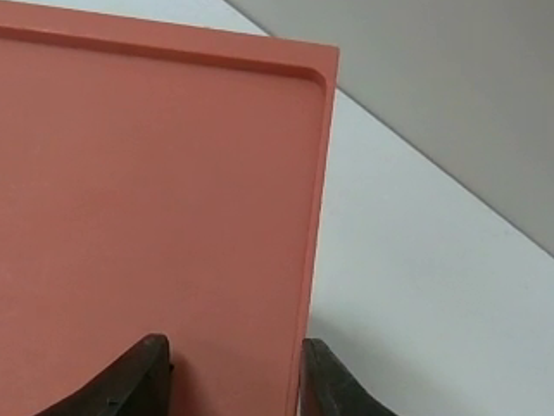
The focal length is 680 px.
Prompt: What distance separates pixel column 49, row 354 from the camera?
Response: It's 0.141m away.

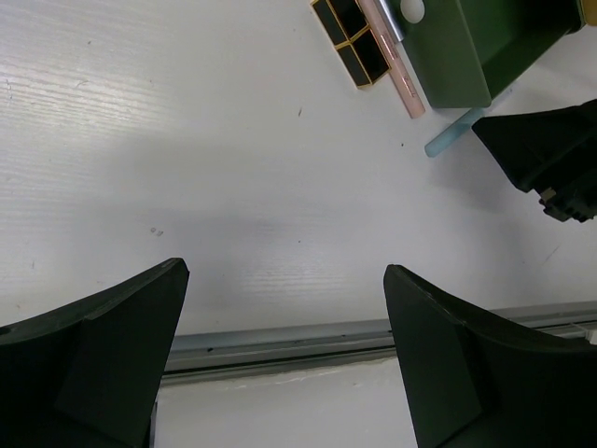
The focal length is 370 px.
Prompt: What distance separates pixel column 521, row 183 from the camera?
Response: It's 0.259m away.

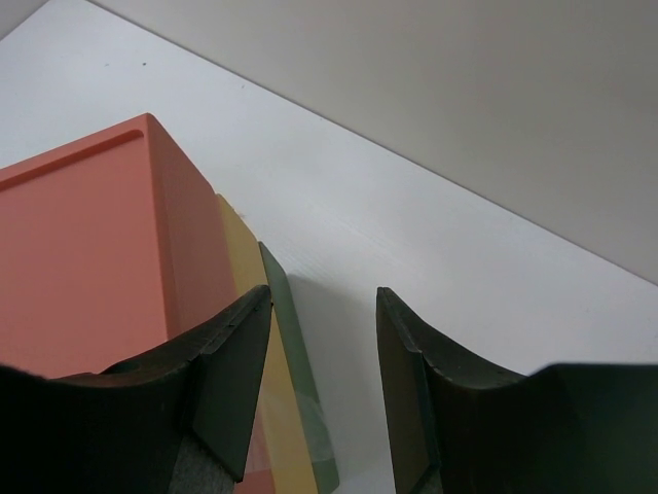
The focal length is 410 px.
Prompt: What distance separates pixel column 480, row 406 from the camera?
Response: It's 0.044m away.

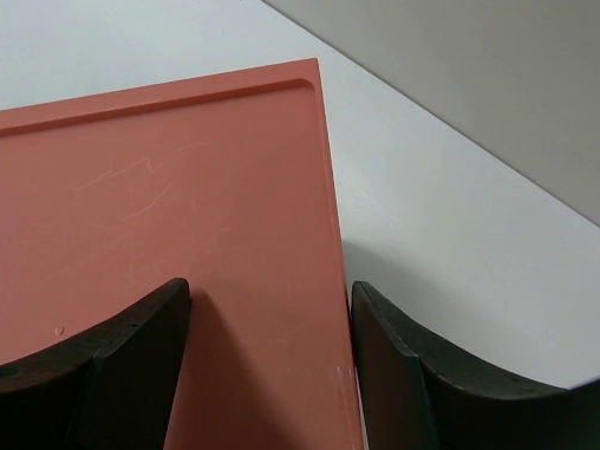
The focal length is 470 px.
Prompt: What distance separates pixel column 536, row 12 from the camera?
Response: It's 0.250m away.

